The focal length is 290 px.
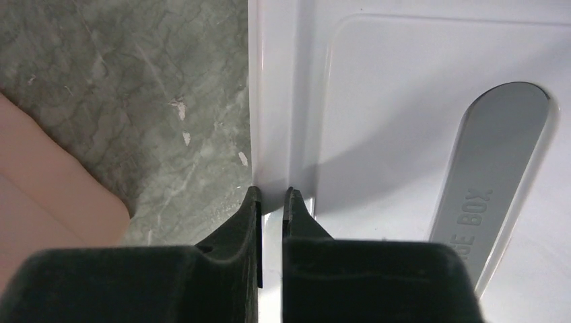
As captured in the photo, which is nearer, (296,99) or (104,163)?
(296,99)

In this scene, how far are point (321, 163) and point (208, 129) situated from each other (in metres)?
0.061

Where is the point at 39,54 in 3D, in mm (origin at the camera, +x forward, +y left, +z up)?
(144, 125, 52)

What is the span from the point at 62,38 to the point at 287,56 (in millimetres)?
111

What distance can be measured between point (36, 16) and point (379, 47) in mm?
158

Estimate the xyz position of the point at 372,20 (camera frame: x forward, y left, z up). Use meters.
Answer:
(0.115, -0.032, 0.055)

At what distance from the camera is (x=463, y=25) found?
0.367 ft

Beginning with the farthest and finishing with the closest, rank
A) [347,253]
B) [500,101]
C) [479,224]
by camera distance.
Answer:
1. [479,224]
2. [500,101]
3. [347,253]

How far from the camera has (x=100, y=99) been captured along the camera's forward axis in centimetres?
15.0

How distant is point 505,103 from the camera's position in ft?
0.401

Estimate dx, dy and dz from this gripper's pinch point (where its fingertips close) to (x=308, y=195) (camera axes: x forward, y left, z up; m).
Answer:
(0.001, -0.015, 0.001)

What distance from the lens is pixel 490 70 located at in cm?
11.7

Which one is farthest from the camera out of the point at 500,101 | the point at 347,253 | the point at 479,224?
the point at 479,224

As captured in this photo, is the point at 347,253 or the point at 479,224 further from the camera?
the point at 479,224

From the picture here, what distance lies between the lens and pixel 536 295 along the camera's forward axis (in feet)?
0.541

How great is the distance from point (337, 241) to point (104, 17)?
15.4 centimetres

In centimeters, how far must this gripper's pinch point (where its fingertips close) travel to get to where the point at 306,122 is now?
4.1

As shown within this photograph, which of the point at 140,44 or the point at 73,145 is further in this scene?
the point at 73,145

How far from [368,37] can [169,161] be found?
4.71 inches

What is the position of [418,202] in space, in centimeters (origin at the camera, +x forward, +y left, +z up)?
(14.6, -6.4, -2.1)

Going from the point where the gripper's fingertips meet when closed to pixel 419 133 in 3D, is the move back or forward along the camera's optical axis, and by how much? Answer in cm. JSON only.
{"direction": "back", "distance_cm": 1.8}

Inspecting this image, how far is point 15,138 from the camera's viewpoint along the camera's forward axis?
0.140 metres

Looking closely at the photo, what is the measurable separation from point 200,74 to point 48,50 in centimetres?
7.8

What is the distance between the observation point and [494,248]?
0.154 m

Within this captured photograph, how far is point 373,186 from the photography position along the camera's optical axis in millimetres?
145

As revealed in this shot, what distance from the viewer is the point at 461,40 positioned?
0.374 feet

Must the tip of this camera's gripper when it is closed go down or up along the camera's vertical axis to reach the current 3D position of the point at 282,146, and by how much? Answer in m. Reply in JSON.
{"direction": "up", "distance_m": 0.025}
